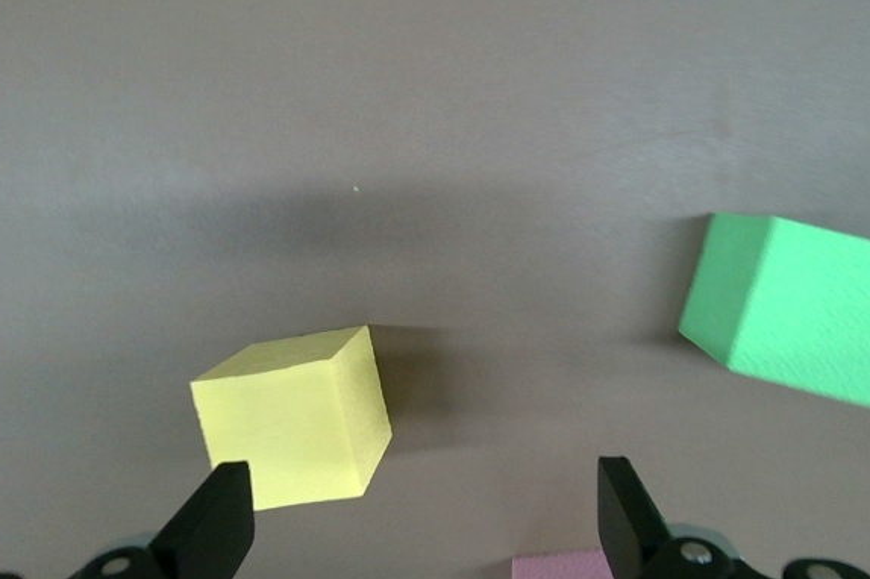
Please state the horizontal and vertical adjustment that aligns the gripper's axis with the green foam cube near (802, 306). I need it in mm.
Right 139 mm and up 34 mm
Measure how far the small yellow foam cube near (294, 417) is from the gripper's fingertips. I need it in mm.
95 mm
Guess how far the green foam cube near (802, 306) is from the lens. I need it in mm.
219 mm
